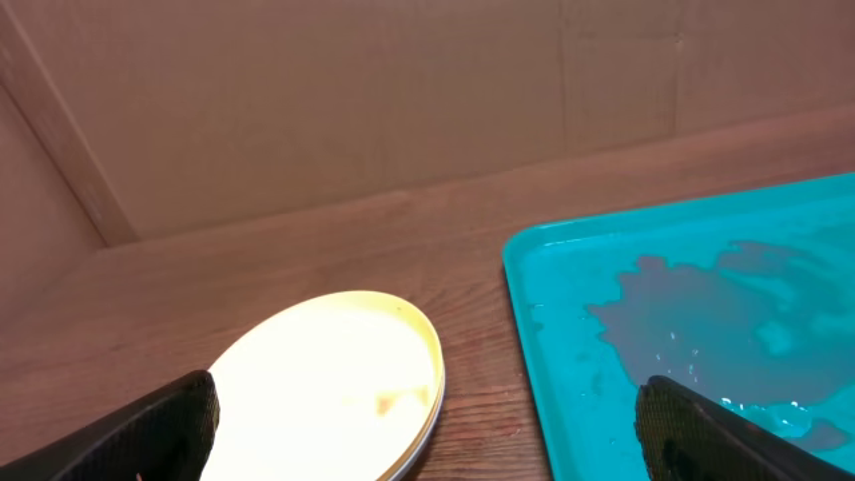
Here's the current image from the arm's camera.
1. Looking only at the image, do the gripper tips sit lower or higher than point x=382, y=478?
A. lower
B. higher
B
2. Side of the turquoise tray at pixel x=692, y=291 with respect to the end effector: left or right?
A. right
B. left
A
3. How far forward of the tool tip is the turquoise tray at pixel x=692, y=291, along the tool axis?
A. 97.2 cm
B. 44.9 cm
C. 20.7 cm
C
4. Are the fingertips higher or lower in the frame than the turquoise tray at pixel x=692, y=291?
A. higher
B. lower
B
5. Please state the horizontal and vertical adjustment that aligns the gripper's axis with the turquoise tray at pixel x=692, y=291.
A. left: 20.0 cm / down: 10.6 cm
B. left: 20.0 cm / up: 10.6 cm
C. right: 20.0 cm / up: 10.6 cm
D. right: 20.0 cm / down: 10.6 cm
D
